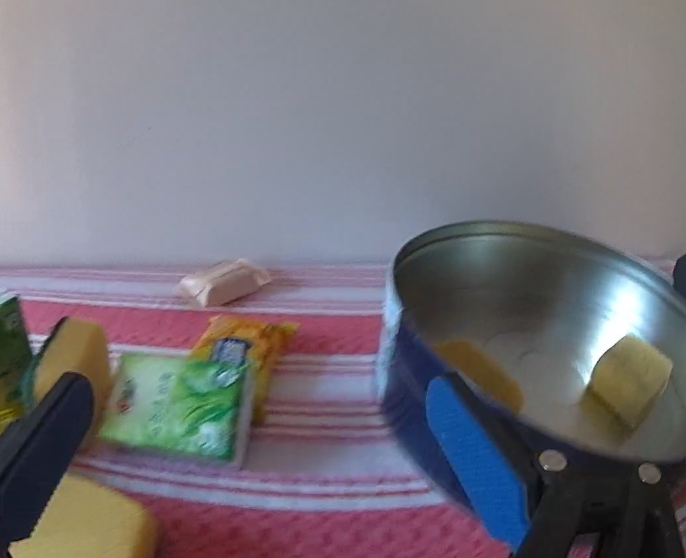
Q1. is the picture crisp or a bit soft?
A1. it's a bit soft and slightly blurry, so the fine print on the packets is hard to read.

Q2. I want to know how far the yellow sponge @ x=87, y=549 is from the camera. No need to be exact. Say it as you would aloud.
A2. Ten centimetres

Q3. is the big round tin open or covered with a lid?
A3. open, no lid on it

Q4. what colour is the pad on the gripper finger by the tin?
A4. blue

